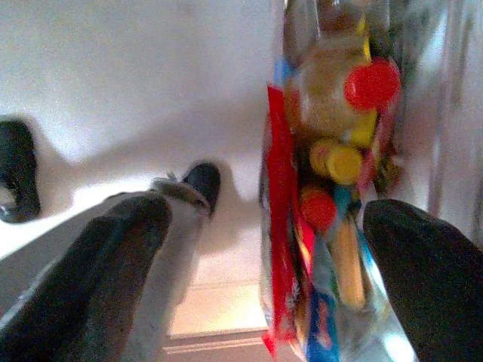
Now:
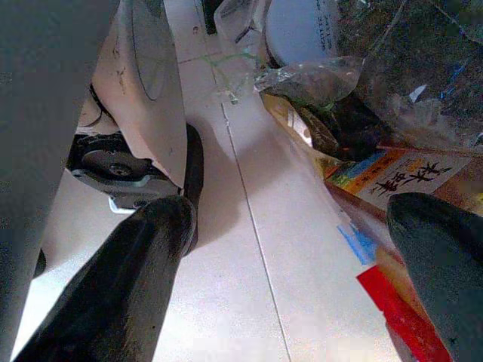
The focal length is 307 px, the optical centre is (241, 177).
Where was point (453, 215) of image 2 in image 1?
on the gripper
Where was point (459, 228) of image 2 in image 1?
on the gripper
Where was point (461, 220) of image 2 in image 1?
on the gripper
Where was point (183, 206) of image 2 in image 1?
on the gripper
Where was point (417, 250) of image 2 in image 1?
on the gripper
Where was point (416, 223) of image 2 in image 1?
on the gripper
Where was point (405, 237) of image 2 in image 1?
on the gripper
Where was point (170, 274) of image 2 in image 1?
on the gripper
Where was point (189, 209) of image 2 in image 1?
on the gripper
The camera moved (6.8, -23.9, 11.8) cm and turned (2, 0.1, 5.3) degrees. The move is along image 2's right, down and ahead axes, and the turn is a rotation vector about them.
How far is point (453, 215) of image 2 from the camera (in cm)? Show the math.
Match in image 1: it moves with the camera, so can't triangulate
Estimated depth ≈ 7.7 cm
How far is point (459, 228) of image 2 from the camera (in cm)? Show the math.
Match in image 1: it moves with the camera, so can't triangulate
Estimated depth ≈ 7.3 cm
